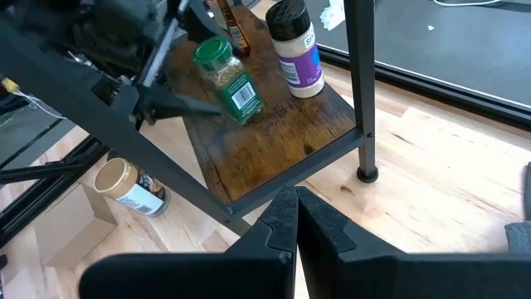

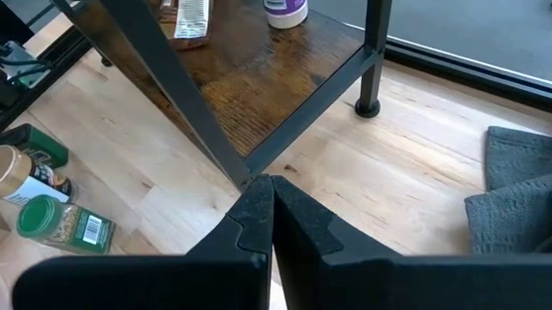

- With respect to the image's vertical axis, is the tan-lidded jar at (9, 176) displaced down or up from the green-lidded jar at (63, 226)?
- Up.
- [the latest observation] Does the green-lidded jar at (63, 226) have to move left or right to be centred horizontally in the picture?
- Right.
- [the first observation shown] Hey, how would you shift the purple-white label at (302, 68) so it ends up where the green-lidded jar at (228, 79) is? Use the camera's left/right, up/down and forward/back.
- Left: 8.7 cm, down: 1.4 cm and back: 0.4 cm.
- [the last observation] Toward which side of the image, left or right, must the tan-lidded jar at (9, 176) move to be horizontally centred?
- Right.
